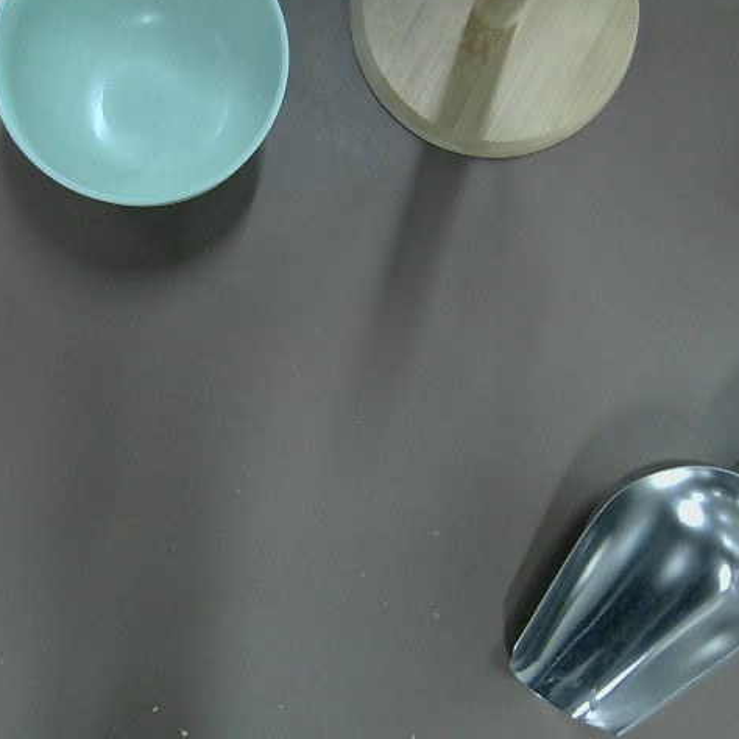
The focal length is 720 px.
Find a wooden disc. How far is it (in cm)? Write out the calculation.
Position in the image: (495, 83)
Endpoints: (365, 74), (624, 74)
Apparent span = 624 − 365 = 259 px
Physical span ≈ 13.4 cm
Distance from the camera = focal length × physical span ÷ apparent span = 720 × 13.4 ÷ 259 = 37.3 cm
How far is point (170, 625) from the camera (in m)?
0.371
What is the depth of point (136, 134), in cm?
36.7
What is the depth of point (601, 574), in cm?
35.6
